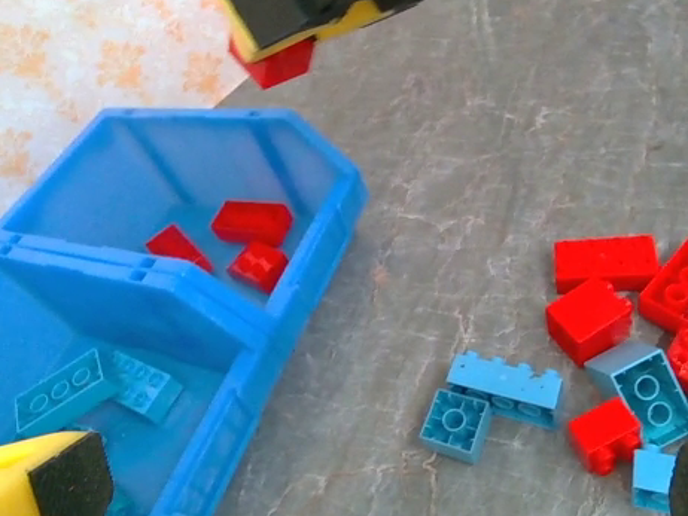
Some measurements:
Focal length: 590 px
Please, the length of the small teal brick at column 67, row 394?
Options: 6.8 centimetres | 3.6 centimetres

6.8 centimetres

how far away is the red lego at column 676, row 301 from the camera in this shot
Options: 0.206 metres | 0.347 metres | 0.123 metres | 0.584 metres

0.347 metres

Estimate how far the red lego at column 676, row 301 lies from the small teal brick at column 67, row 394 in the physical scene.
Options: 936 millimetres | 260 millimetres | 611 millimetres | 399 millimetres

399 millimetres

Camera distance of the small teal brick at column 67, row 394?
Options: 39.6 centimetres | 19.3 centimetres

39.6 centimetres

